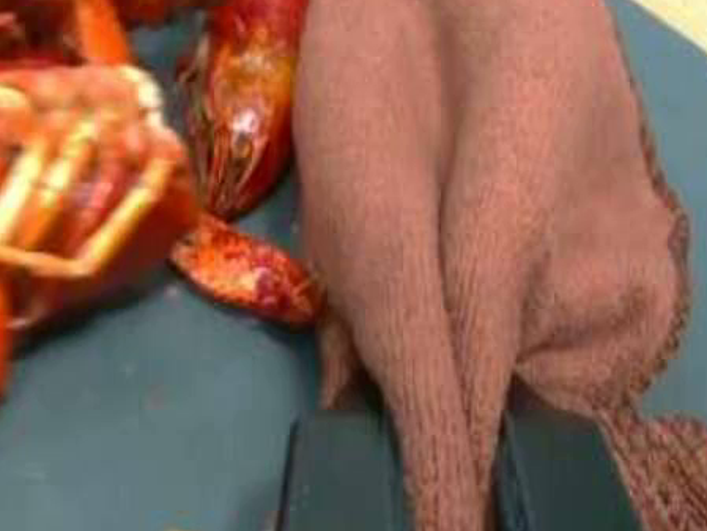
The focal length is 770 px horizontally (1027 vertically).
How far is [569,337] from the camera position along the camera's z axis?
0.14 metres

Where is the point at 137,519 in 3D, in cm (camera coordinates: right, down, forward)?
(-3.2, 2.9, 11.3)

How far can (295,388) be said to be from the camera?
0.458 ft

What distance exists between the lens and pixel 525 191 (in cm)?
13.0

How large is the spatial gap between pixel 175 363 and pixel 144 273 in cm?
1.9

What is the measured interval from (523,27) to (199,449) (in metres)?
0.09

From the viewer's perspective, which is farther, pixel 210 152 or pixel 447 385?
pixel 210 152

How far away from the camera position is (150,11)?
0.614 ft

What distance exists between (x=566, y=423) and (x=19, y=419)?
0.270ft

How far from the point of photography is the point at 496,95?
141 mm

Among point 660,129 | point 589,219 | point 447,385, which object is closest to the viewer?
point 447,385

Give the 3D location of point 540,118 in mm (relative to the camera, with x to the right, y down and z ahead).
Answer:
(33, -19, 138)

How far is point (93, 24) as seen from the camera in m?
0.16

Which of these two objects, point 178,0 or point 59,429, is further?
point 178,0

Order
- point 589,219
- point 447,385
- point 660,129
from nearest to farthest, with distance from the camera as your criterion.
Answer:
point 447,385, point 589,219, point 660,129

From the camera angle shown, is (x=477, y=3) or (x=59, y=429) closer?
(x=59, y=429)

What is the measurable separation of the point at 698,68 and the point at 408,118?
22.2 cm

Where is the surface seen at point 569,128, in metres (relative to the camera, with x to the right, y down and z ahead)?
(0.039, -0.018, 0.140)

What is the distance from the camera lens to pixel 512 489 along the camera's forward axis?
0.10m

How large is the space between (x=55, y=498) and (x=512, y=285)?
74mm

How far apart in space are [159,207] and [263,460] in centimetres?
3.6

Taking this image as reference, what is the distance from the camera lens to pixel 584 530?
0.292 ft

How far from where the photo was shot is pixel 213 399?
0.13m
